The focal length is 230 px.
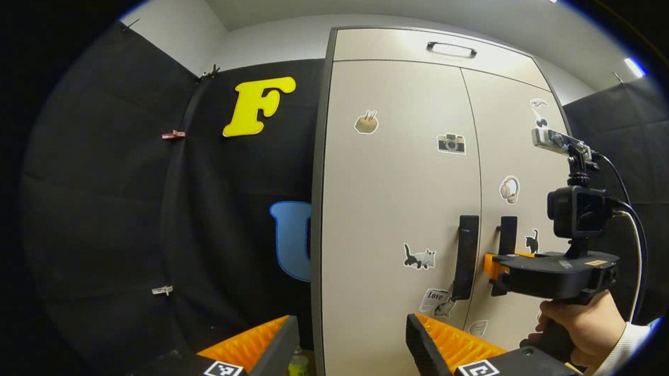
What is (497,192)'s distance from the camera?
0.31 meters

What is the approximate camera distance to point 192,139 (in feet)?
2.65

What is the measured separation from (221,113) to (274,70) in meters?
0.32

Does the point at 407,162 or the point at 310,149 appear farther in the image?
the point at 310,149

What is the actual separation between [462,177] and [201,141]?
0.93m

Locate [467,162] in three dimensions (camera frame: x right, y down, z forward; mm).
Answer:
(218, -54, 325)

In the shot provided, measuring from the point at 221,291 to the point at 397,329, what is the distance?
0.72m

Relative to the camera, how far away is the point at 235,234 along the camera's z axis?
759mm

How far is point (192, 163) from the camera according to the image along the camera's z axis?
30.99 inches

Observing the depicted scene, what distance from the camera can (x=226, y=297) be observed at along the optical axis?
2.367ft

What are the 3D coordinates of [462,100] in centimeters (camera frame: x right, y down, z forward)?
(23.0, -19.4, 34.3)

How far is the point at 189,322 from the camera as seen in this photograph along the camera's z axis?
0.66 m

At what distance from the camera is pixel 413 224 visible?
326 mm

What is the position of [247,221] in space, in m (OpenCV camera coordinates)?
(-0.318, 0.131, 0.771)

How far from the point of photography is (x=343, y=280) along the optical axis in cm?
33.0

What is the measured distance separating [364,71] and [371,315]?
50.2cm

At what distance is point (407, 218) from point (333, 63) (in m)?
0.37

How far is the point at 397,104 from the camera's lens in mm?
359

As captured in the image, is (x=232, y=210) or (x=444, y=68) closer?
(x=444, y=68)

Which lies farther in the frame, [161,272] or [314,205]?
[161,272]

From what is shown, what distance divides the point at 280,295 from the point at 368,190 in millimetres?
645
